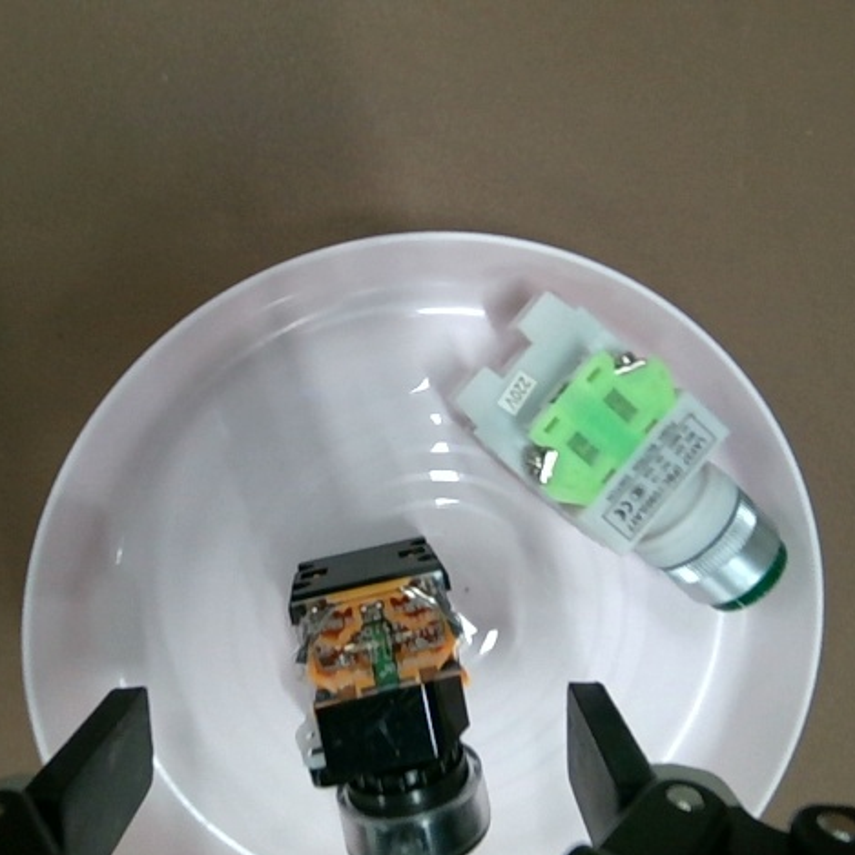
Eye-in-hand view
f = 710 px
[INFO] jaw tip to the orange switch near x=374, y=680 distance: 2.0 centimeters
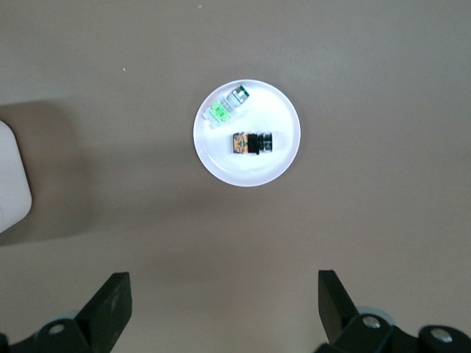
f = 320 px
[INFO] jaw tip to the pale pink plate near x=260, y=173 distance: 40.9 centimeters
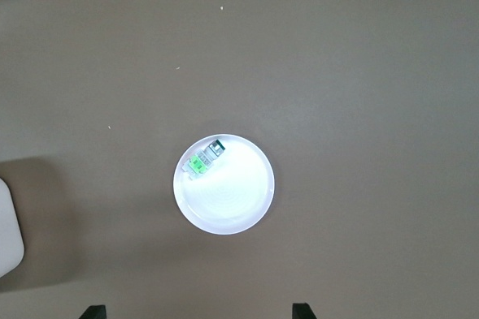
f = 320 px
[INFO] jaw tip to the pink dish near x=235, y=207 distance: 43.0 centimeters
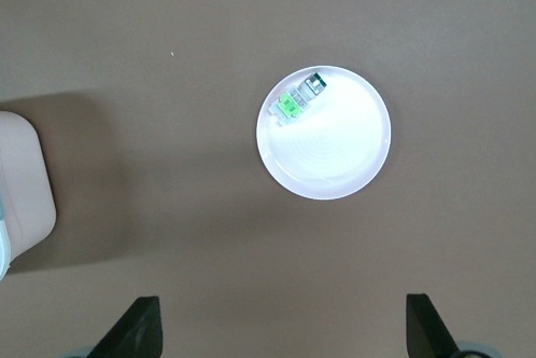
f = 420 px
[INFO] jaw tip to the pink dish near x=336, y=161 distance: 42.9 centimeters
